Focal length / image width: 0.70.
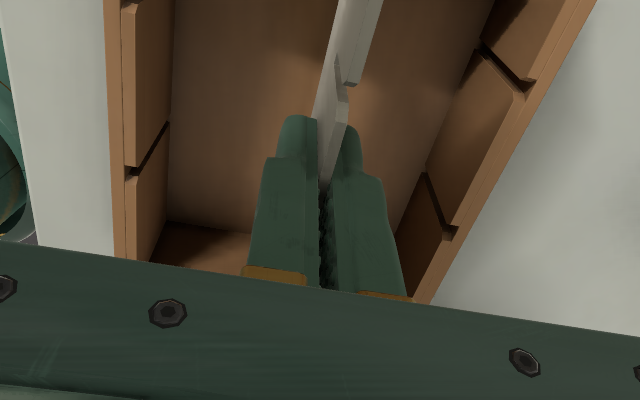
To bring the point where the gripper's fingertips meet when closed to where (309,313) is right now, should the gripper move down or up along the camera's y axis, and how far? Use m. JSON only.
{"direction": "down", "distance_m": 0.034}

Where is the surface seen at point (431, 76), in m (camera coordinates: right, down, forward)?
(0.047, -0.052, 0.191)

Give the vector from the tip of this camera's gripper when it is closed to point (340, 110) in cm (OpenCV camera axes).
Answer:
(0.6, -0.3, -4.2)

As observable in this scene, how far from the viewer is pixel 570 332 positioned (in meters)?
0.073

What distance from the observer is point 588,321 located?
0.964ft

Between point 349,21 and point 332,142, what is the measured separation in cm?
3.1

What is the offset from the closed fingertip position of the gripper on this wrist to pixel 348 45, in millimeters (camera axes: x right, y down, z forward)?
(8, -19, -43)

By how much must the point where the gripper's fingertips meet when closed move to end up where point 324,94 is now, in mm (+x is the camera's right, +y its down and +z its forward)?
(3, -15, -11)

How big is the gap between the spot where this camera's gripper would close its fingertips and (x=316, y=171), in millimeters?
34

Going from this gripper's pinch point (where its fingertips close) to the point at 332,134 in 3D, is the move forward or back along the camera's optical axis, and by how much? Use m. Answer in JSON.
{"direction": "back", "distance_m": 0.042}

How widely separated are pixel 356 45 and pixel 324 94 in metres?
0.043

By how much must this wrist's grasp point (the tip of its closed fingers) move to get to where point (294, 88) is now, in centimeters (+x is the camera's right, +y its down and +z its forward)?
(-1.0, -3.0, 4.2)

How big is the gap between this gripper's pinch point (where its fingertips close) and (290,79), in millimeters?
53

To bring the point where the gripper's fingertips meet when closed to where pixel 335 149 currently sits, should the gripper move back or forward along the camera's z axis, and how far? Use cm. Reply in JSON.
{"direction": "back", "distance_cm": 3.9}

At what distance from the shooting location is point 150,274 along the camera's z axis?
0.063 meters

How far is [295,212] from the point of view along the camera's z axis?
10.2 centimetres

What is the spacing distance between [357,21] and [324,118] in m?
0.033

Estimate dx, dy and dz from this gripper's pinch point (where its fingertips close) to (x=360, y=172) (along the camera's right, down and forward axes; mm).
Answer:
(12, 11, -29)

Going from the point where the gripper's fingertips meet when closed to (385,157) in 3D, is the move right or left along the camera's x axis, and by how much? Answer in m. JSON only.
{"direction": "right", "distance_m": 0.032}

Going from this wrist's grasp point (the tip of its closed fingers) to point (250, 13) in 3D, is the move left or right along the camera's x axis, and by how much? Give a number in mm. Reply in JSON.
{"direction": "left", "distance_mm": 26}
